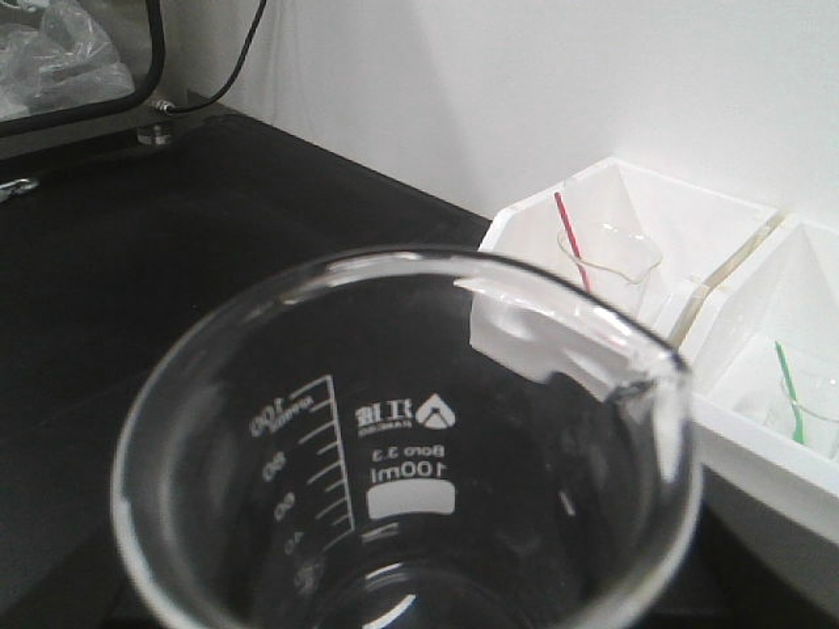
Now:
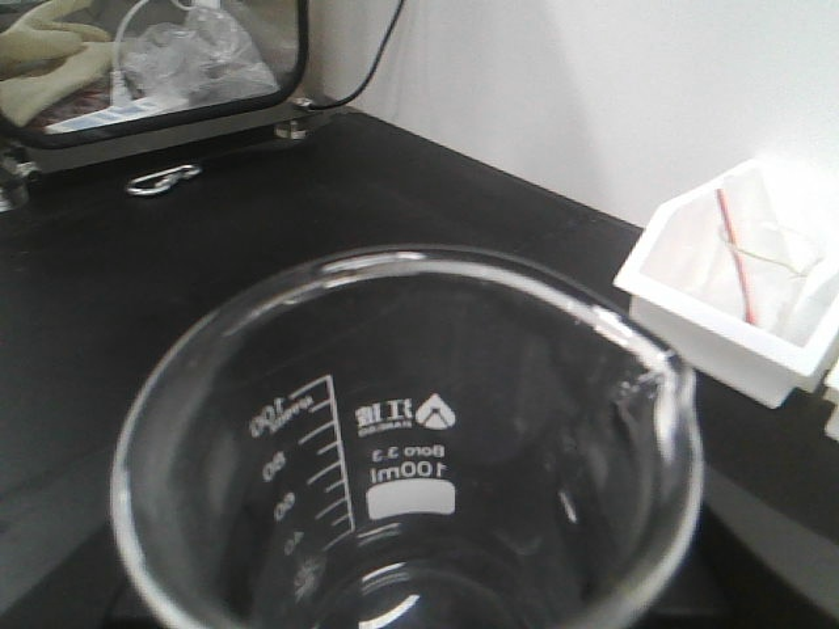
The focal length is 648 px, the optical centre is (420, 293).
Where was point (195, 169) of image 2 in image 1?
[32, 183]
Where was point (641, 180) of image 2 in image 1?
[510, 179]
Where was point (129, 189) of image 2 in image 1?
out of view
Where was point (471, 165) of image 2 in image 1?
[347, 168]
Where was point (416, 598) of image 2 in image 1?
moved
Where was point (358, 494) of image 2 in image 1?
moved
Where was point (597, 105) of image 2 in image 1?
[462, 103]
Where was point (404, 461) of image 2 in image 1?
moved
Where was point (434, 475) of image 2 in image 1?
moved
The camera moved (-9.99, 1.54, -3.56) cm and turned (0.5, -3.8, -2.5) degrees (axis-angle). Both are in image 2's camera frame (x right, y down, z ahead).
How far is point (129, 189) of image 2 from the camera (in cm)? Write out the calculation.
Match in image 1: out of view, so can't triangulate
Estimated depth ~ 74.9 cm
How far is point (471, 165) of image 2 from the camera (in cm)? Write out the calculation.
Match in image 1: (347, 168)
Lens distortion: small
Corrected for the turn = (347, 168) rotated by (-0.5, 3.8, 2.5) degrees = (396, 172)
Parallax in x = 396 - 471 = -75 px
Pixels from centre = 396 - 420 = -24 px
Depth = (focal length * move right - pixels from centre * move ahead) / parallax = (648 * (-9.99) - (-24) * (-3.56)) / (-75) = (-6473.52 - 85.44) / (-75) = -6558.96 / (-75) = 87.5 cm
